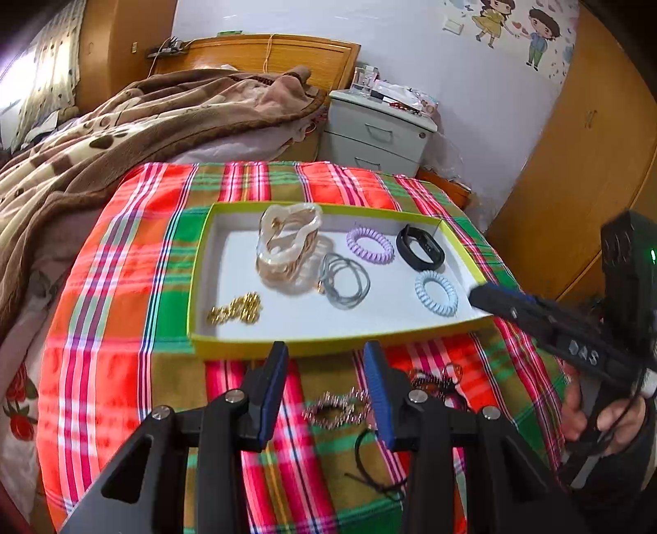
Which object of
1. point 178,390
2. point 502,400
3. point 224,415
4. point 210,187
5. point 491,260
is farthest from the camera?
point 491,260

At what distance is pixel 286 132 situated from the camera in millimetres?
646

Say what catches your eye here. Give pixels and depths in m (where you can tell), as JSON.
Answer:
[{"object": "purple coil tie", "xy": [370, 245]}, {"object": "plaid cloth", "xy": [123, 329], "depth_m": 0.151}, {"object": "blue coil tie", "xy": [436, 293]}, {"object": "grey nightstand", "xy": [378, 136], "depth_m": 0.787}, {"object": "silver beaded bracelet", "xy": [337, 409]}, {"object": "brown blanket", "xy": [123, 136]}]

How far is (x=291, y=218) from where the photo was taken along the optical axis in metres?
0.23

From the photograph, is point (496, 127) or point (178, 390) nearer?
point (178, 390)

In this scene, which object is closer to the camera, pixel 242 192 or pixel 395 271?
pixel 395 271

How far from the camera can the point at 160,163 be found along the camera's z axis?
0.29 m

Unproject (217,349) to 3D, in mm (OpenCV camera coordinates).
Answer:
(-68, 42, 145)

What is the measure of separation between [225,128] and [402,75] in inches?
40.96

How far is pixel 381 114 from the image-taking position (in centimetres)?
72.6

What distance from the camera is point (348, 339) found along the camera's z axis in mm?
161

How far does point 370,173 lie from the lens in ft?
1.30

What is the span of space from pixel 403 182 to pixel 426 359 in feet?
1.13

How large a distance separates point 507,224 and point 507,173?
29.4cm

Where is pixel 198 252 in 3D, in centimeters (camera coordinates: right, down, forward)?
(-9.9, -2.4, 17.9)

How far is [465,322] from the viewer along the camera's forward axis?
0.630 ft

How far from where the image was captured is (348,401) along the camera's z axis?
16.3cm

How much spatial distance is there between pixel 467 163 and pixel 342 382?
1391 millimetres
